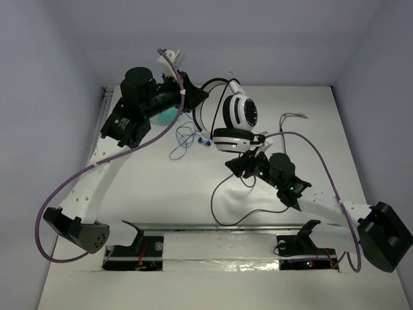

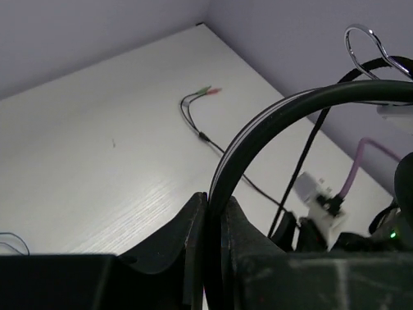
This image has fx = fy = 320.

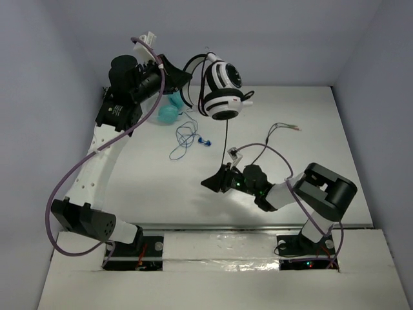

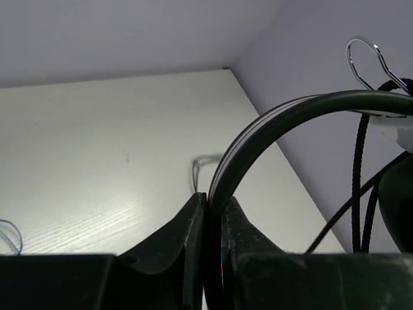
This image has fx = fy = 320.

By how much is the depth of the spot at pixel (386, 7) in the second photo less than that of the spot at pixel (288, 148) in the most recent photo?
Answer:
309 millimetres
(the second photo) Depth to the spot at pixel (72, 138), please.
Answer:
roughly 611 millimetres
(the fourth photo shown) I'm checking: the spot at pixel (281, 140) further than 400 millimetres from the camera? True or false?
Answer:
true
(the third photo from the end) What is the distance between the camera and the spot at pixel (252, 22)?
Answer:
roughly 838 millimetres
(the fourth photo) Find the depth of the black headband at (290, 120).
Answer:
roughly 118 millimetres
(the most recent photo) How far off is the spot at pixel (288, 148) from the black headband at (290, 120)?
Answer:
roughly 834 millimetres
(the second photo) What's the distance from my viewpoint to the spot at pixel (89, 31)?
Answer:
roughly 655 millimetres
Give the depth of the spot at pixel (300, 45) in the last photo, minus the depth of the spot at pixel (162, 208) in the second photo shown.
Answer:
238 millimetres
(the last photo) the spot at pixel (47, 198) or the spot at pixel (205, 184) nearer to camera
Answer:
the spot at pixel (47, 198)
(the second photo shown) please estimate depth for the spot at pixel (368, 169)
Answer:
roughly 808 millimetres
